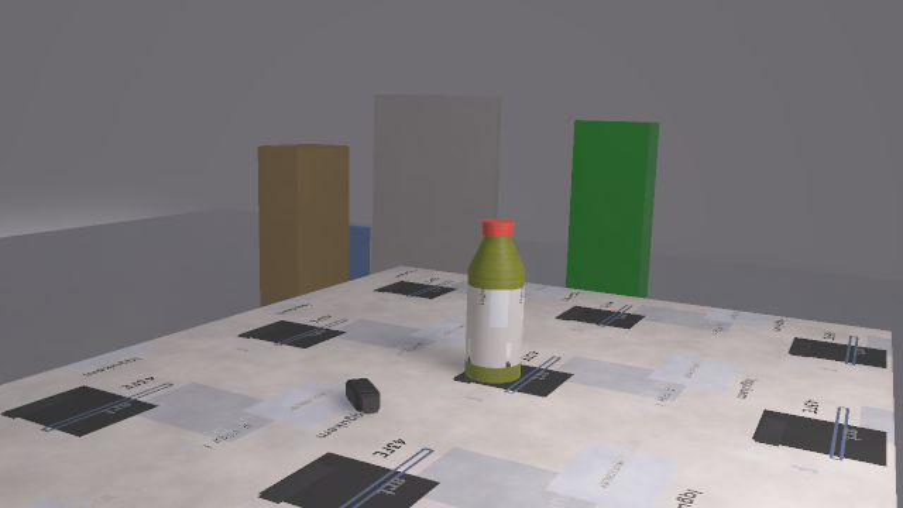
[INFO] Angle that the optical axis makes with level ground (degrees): 10
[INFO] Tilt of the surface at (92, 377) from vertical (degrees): 90
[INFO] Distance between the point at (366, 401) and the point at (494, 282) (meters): 0.166
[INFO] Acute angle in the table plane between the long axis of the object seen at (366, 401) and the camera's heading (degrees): 22
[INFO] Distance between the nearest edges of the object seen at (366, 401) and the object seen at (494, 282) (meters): 0.107
